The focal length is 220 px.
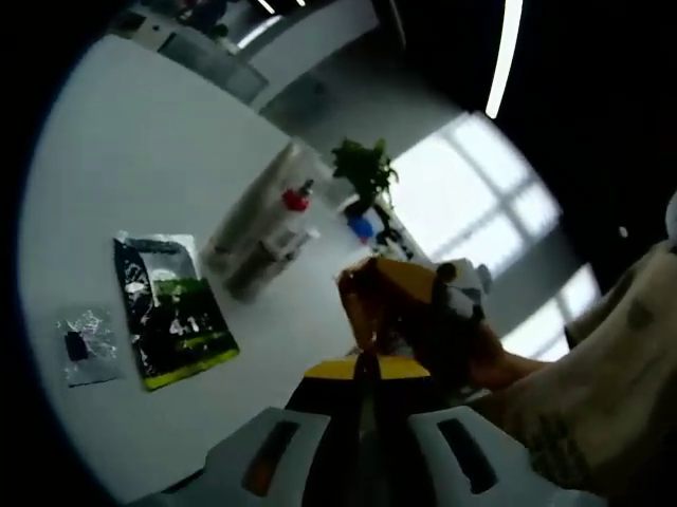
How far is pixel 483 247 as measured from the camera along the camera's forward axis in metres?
2.099

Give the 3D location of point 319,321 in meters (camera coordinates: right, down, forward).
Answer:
(-0.069, 0.105, 0.369)

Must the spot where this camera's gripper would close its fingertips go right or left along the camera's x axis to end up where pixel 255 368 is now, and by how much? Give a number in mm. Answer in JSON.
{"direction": "left", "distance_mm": 112}

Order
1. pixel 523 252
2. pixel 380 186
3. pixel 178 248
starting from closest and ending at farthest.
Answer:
pixel 178 248, pixel 380 186, pixel 523 252

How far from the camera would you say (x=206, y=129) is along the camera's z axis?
1.273 feet

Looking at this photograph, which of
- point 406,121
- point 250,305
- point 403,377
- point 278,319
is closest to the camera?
point 403,377

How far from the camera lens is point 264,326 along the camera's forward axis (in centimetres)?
25.8

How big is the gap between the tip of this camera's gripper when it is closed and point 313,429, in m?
0.074

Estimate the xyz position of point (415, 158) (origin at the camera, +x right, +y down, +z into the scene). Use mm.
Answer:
(610, -1127, 2272)

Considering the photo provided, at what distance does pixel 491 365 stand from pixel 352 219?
0.870m

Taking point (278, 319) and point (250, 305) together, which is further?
point (278, 319)

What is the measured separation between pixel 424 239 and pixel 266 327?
220.6 cm

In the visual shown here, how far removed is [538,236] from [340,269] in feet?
7.921

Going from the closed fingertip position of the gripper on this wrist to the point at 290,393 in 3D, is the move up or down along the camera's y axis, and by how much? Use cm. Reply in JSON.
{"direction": "down", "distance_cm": 10.5}

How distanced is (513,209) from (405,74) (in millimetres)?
2220

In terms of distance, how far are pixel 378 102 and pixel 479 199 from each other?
171.0cm

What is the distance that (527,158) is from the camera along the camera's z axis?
186.8 centimetres

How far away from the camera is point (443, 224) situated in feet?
7.298

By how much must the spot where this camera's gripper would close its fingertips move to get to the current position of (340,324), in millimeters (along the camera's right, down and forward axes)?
(-36, 73, 291)

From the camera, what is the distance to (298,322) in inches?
12.62

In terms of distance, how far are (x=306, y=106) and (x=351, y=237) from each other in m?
2.737

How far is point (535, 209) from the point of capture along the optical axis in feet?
6.182

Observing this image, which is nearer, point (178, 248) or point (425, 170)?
point (178, 248)

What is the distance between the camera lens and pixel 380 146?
1.025 meters

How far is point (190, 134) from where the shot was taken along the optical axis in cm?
32.0

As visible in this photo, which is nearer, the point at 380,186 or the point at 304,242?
the point at 304,242

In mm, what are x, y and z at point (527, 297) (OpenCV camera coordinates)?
(1823, 407, 1935)
